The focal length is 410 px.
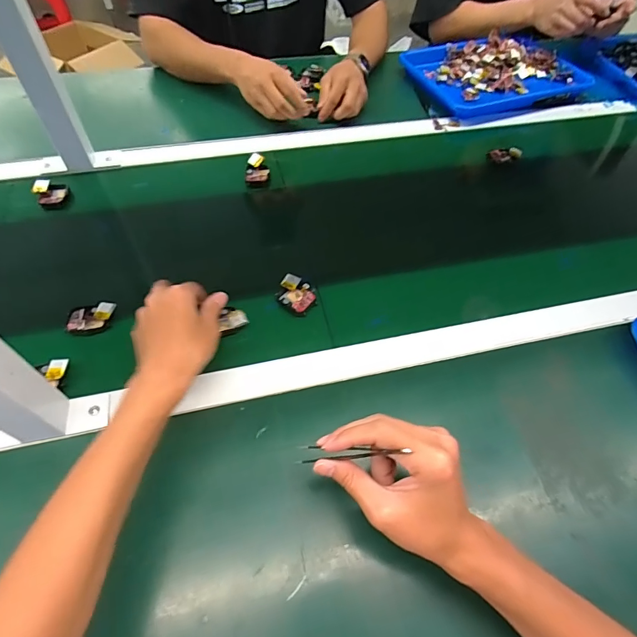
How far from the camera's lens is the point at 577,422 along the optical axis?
1.405ft

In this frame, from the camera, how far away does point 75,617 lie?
25.8cm

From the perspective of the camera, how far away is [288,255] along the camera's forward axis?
4.530 feet

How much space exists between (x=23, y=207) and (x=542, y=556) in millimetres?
766

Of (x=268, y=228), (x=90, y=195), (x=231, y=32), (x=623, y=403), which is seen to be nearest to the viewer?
(x=623, y=403)

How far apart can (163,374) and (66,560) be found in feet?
0.478

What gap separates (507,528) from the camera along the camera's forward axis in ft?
1.266

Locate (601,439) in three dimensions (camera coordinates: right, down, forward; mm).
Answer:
(291, 125, 421)

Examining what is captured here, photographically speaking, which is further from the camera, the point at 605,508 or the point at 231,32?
the point at 231,32

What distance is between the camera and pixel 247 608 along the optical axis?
33.4cm

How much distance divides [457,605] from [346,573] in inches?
3.62

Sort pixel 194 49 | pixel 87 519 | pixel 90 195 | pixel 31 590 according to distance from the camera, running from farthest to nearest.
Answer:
pixel 194 49
pixel 90 195
pixel 87 519
pixel 31 590

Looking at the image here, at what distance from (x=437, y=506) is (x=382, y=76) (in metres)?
0.914

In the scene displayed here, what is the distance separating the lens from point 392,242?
136.0 cm

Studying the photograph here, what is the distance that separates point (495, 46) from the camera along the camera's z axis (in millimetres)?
853

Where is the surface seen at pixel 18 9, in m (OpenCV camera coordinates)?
(-0.352, -0.363, 0.480)

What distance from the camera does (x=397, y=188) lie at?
1.286 metres

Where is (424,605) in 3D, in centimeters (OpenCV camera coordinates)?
(8.7, 23.7, 33.7)

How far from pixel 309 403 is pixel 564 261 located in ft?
2.408

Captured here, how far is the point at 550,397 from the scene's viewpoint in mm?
439

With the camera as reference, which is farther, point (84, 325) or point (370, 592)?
point (84, 325)

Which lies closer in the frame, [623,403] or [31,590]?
[31,590]

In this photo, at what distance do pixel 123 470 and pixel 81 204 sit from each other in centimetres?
48.6
